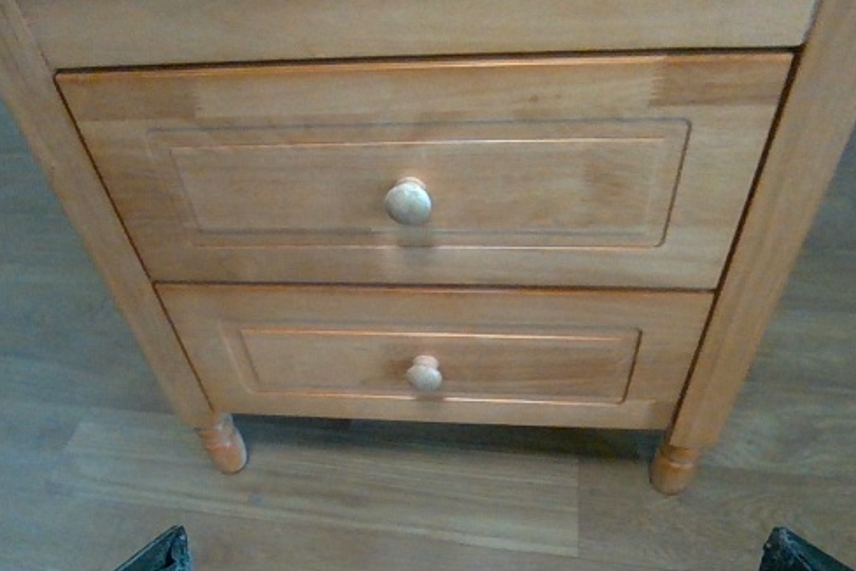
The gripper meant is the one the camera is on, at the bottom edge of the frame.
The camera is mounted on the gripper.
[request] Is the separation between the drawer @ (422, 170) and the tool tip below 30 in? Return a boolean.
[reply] true
